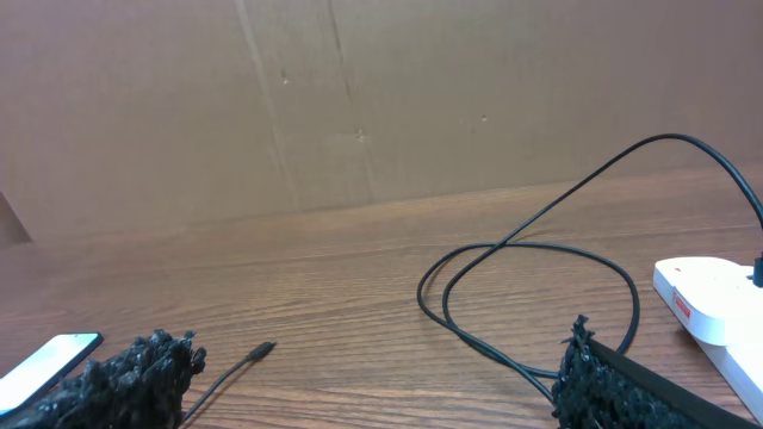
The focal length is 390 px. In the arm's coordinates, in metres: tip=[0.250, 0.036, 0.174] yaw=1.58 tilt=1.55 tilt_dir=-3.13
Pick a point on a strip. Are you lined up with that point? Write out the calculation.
Strip: pixel (709, 299)
Going straight down, the gripper lands: below the picture
Error right in the picture ≈ 0.200 m
Error up in the picture ≈ 0.139 m
Picture right, in the arm's axes = (cos(yaw), sin(yaw)) = (cos(1.58), sin(1.58)) = (-0.009, 1.000)
Picture up, in the arm's axes = (-sin(yaw), cos(yaw)) = (-1.000, -0.009)
Move = error right · picture right + error up · picture up = 0.200 · (-0.009, 1.000) + 0.139 · (-1.000, -0.009) = (-0.141, 0.199) m
Goal = tip + move = (0.250, 0.036) + (-0.141, 0.199) = (0.109, 0.235) m
Distance to move = √((-0.141)² + 0.199²) = 0.244 m
Lined up (within 0.02 m)? 0.244 ≥ 0.02, so no
